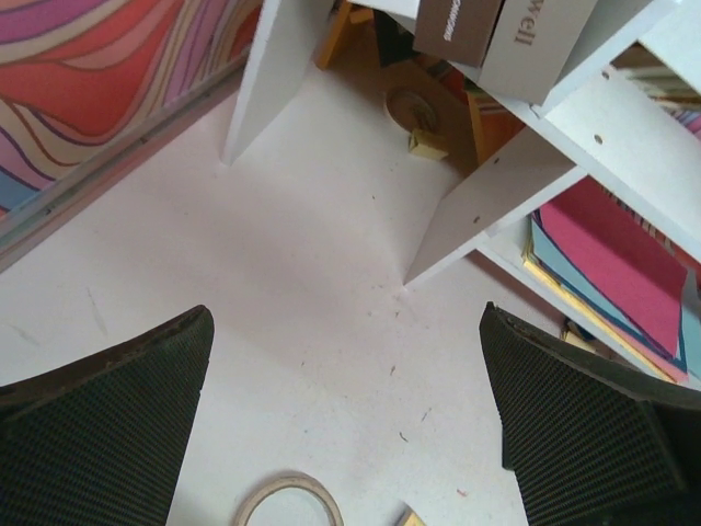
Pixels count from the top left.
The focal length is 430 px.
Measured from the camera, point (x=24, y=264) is 34 cm away.
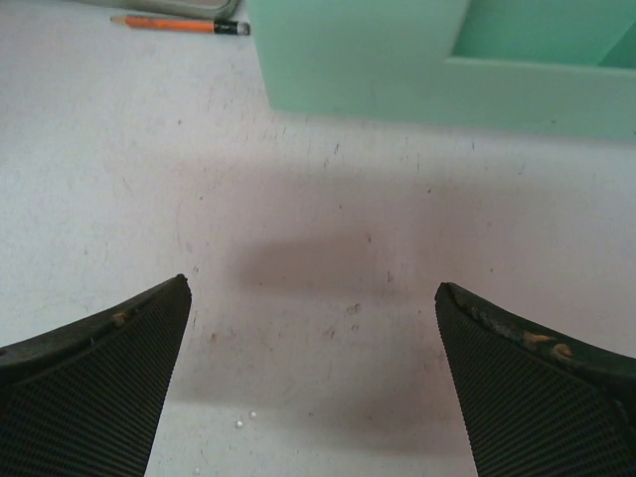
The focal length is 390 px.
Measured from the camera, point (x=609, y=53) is 18 cm away.
